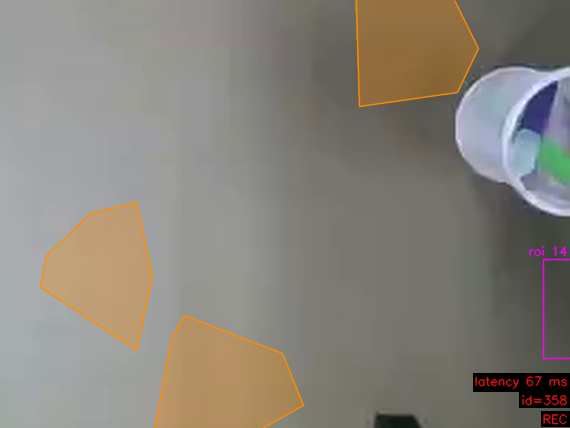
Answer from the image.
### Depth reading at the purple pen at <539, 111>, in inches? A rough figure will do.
22 inches

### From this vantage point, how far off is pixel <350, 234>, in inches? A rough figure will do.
24 inches

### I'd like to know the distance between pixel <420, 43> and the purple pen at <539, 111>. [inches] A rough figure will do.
4 inches

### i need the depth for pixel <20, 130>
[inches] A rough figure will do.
22 inches

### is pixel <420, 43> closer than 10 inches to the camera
no

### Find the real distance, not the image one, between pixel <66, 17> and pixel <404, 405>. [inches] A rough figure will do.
15 inches

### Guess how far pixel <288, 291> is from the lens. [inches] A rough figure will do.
24 inches

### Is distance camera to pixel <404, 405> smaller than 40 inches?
yes

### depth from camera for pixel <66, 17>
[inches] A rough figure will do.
21 inches

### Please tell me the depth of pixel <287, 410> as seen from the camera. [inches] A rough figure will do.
25 inches

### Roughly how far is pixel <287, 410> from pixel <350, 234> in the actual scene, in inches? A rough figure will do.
6 inches

